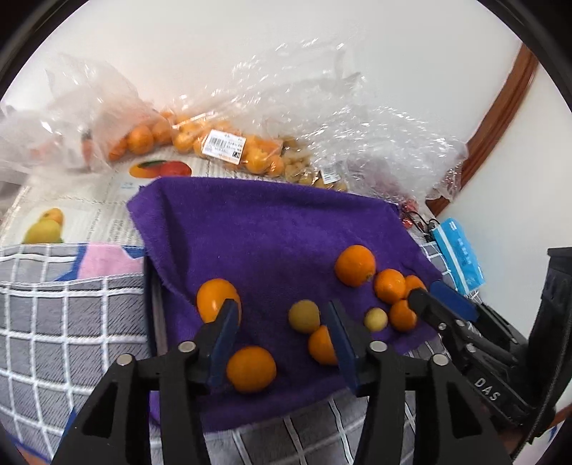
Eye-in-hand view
With the yellow-green fruit at <304, 316> set to zero depth, the spot at <159, 94> sits at 7.3 centimeters.
From the lens, the purple towel at <272, 229> is about 23.6 centimeters away.
The photo places the spot at <308, 222> at a depth of 26.5 centimeters.
When the spot at <218, 297> and the spot at <302, 160> are compared by camera distance, the farther is the spot at <302, 160>.
Between the spot at <295, 194> and the spot at <148, 205>, the object deeper in the scene is the spot at <295, 194>.
The scene depth at the spot at <103, 194> is 17.9 centimeters.
Between the spot at <148, 205> and the yellow-green fruit at <304, 316>, the distance is 15.7 centimeters.
